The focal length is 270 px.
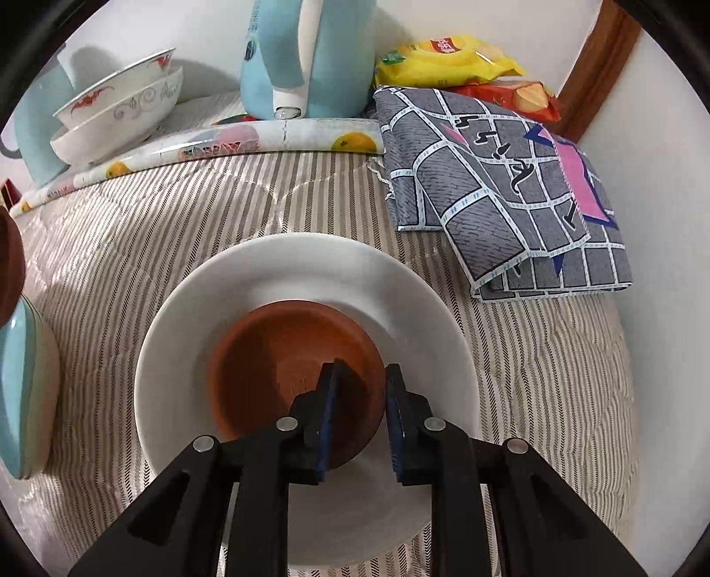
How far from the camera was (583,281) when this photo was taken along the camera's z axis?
193 millimetres

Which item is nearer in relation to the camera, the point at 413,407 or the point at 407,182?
the point at 413,407

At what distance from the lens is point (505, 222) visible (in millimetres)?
128

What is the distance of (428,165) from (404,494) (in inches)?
6.73

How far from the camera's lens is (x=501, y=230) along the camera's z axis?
128 millimetres

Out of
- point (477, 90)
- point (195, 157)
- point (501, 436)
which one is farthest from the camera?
point (477, 90)

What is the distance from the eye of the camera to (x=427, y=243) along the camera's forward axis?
0.627 feet

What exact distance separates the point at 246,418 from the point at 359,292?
7.1cm

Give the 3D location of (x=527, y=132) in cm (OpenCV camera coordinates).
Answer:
(15.0, -15.3, 17.6)

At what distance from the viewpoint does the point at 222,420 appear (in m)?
0.093

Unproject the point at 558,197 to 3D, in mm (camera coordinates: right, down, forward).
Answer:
(179, -96, 187)

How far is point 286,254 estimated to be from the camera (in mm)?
103

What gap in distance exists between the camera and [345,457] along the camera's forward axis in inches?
3.74

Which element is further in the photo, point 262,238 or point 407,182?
point 407,182

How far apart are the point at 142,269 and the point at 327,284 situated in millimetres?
147

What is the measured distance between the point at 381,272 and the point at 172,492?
0.103 metres

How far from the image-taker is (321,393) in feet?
0.299
